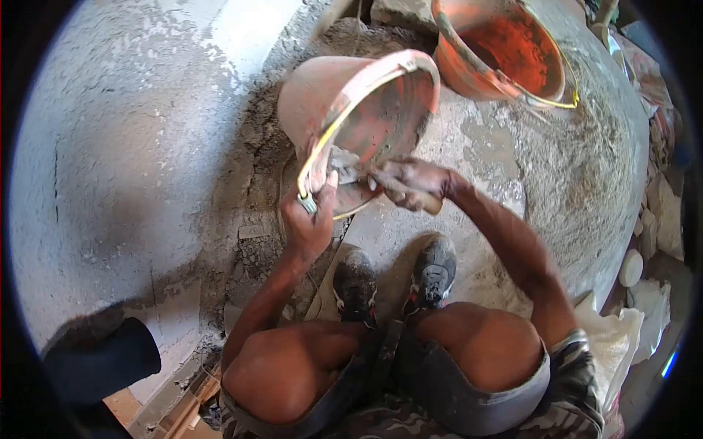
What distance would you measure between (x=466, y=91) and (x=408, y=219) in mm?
319

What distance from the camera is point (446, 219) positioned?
0.49 meters

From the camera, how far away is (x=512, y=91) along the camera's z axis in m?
0.24

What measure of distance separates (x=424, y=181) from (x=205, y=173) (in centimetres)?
43.9

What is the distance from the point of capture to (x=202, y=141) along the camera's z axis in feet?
1.15

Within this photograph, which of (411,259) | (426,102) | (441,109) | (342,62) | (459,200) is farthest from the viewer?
(411,259)

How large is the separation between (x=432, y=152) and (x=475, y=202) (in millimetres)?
196

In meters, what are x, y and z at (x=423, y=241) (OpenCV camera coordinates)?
(0.159, 0.056, 0.511)

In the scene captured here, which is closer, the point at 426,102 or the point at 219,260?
the point at 426,102

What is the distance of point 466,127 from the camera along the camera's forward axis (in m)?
0.45

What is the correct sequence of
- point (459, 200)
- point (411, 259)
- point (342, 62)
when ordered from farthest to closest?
point (411, 259), point (459, 200), point (342, 62)

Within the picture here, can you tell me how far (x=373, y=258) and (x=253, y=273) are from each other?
35.0 cm

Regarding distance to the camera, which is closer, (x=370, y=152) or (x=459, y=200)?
(x=459, y=200)

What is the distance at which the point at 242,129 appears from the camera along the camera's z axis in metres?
0.44

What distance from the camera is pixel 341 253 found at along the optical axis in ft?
1.77

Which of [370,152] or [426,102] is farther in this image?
[370,152]

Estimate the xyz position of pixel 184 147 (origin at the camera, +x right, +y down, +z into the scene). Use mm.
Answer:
(-310, -128, 307)

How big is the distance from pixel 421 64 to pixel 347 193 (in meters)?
0.25

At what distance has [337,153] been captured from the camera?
0.42 m

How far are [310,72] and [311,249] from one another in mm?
265

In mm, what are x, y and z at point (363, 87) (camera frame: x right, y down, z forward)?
(8, -138, 211)

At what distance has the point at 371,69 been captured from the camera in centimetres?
20.5

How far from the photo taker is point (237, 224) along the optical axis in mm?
539
